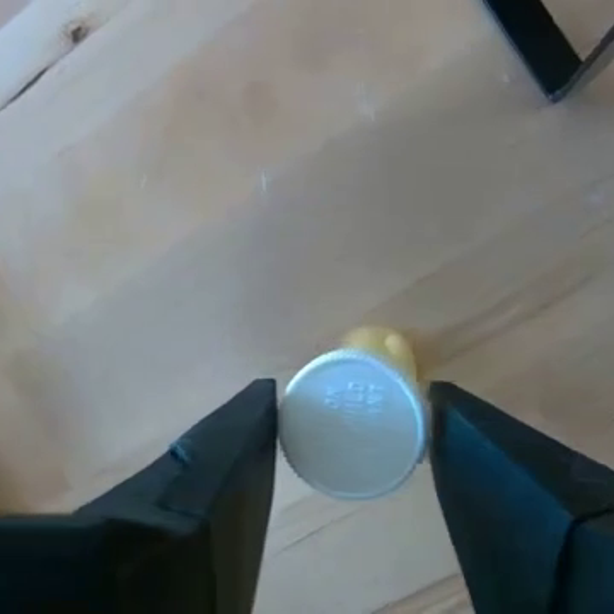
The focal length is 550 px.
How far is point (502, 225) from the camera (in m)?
0.15
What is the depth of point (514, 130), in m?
0.14
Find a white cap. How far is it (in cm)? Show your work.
Position in the image: (353, 417)
Opposite edges: (292, 382), (412, 469)
Span in pixels = sqrt((412 - 292)**2 + (469 - 382)**2) = 148 px
Physical span ~ 2.5 cm
Distance from the camera = focal length * physical span / span in pixels = 550 * 2.5 / 148 = 9.3 cm
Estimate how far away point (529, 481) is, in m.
0.07
